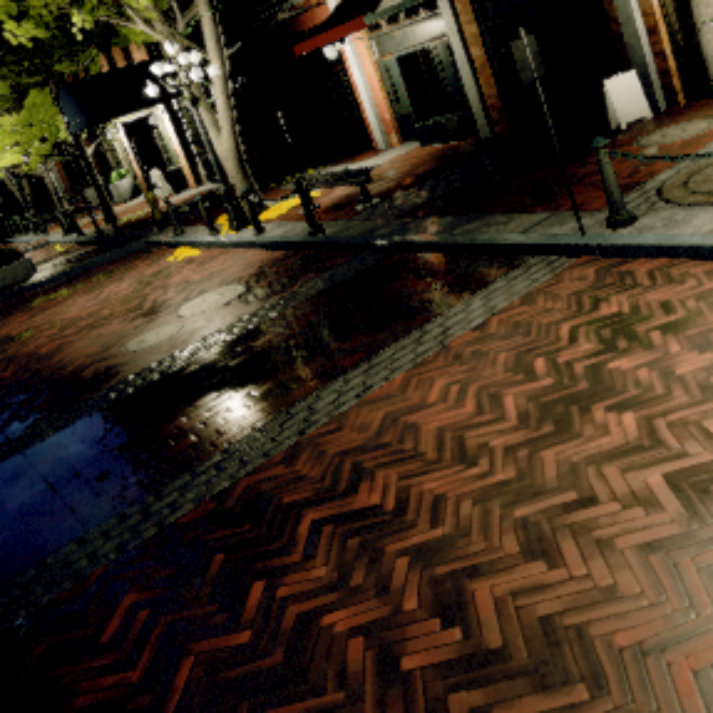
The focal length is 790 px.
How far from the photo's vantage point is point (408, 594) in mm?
4049

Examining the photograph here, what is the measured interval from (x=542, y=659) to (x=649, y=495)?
3.51ft

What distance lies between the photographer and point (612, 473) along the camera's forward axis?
430cm

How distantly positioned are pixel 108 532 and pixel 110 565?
480mm

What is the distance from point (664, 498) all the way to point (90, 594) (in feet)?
11.0

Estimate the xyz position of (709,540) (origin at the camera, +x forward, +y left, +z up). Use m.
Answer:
(3.64, -1.55, -0.77)

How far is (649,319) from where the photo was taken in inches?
226

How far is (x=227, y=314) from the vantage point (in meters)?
10.1

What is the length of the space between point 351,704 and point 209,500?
2.33 m

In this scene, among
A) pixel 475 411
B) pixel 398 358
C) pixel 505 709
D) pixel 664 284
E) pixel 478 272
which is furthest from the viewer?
pixel 478 272

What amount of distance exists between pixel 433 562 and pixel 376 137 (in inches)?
635

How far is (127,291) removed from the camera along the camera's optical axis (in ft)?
45.5

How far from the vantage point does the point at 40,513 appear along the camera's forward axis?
256 inches

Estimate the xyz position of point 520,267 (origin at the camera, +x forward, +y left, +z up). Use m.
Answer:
(7.79, -1.63, 0.91)

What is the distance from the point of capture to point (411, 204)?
11666 mm

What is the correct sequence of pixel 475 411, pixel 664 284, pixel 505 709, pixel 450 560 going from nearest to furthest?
pixel 505 709 → pixel 450 560 → pixel 475 411 → pixel 664 284

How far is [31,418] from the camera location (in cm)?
896

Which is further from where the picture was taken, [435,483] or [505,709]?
[435,483]

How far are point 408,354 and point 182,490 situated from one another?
82.5 inches

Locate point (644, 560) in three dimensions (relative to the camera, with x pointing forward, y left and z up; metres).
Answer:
(3.68, -1.27, -0.86)

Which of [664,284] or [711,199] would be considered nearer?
[664,284]

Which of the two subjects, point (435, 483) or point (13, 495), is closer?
point (435, 483)

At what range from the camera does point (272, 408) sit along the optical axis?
6.76 m
